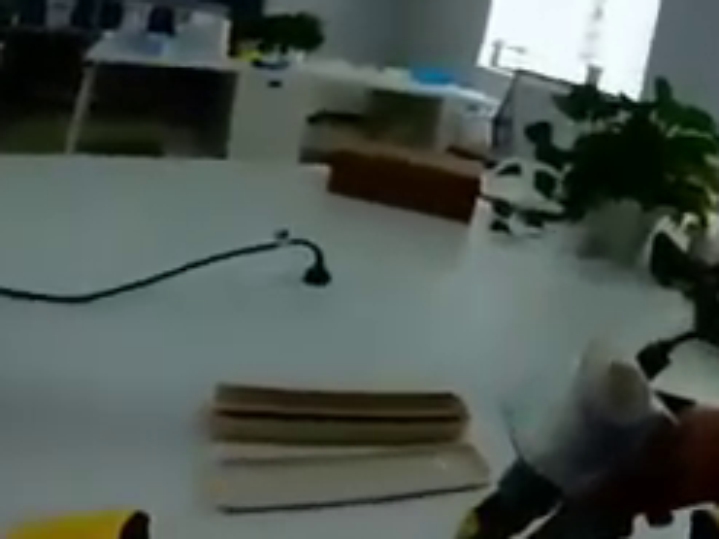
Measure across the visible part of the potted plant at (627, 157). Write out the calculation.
Real span ≈ 31.2 cm
Endpoints: (583, 85), (664, 217)
Span in the image = sqrt((664 - 583)^2 + (217 - 85)^2) = 155 px
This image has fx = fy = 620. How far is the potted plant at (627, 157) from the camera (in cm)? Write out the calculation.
Depth = focal length * real span / span in the image = 620 * 31.2 / 155 = 124.8 cm
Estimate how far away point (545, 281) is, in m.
1.02
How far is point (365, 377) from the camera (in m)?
0.64
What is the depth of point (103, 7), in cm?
461.7
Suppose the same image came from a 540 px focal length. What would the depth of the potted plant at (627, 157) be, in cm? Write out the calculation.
Depth = focal length * real span / span in the image = 540 * 31.2 / 155 = 108.7 cm
